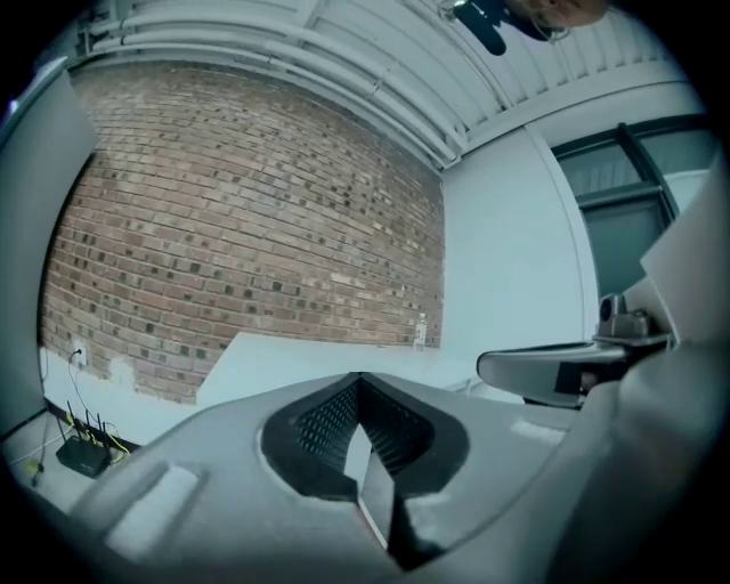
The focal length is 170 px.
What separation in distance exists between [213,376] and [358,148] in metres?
1.480

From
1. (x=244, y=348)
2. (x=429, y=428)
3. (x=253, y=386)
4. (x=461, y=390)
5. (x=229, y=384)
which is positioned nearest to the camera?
(x=429, y=428)

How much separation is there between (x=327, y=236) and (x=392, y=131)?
131.3 centimetres

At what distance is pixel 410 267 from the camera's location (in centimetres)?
122.5

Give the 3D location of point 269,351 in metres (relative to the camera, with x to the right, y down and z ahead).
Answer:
(-0.278, 0.195, 0.479)

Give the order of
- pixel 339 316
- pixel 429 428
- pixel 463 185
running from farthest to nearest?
1. pixel 463 185
2. pixel 339 316
3. pixel 429 428

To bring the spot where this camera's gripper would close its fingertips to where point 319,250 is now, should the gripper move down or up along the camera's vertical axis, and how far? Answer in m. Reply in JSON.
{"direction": "up", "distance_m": 0.256}

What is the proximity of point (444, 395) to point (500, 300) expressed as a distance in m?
1.346

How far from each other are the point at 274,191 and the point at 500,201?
1.633 m

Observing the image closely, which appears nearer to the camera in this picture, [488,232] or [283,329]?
[283,329]

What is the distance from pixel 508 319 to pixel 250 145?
6.249ft

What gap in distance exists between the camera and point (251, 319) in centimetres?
68.2

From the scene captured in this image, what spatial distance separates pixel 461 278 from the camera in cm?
131.7

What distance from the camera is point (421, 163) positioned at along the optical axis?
1.484 metres

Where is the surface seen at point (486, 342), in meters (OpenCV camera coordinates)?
(0.901, 0.385, 1.036)

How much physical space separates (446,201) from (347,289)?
1.476 m

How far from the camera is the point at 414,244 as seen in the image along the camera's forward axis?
4.174ft

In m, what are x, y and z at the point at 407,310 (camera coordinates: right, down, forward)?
(0.336, 0.154, 1.179)

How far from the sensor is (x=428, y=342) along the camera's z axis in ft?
4.204

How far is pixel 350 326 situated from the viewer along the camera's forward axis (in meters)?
0.939

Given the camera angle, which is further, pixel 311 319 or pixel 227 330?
pixel 311 319

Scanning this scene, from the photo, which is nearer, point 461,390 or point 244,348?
point 244,348

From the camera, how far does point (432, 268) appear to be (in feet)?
4.507

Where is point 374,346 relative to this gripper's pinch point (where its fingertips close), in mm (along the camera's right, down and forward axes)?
(79, 285, 873)

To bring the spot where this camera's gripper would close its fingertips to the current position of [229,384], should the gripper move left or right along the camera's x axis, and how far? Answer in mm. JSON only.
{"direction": "left", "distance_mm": 223}

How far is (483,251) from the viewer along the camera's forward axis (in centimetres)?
118.6

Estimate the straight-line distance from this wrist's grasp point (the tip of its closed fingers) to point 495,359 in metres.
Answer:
0.095
